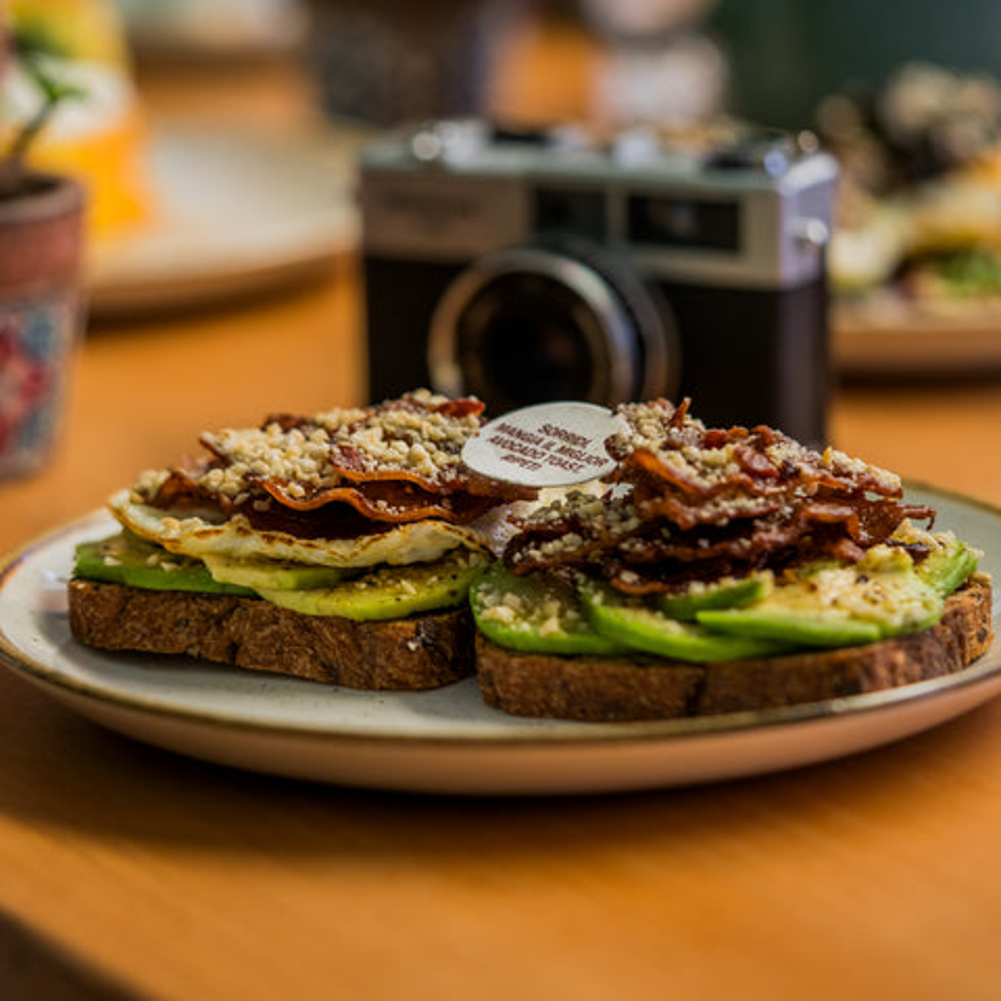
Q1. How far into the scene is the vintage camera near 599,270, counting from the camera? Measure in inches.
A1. Relative to the camera, the vintage camera near 599,270 sits at a depth of 32.2 in.

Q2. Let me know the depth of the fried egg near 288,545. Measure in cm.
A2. The fried egg near 288,545 lies at roughly 63.6 cm from the camera.

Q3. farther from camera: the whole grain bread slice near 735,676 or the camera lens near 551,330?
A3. Of the two, the whole grain bread slice near 735,676 and the camera lens near 551,330, the farther is the camera lens.

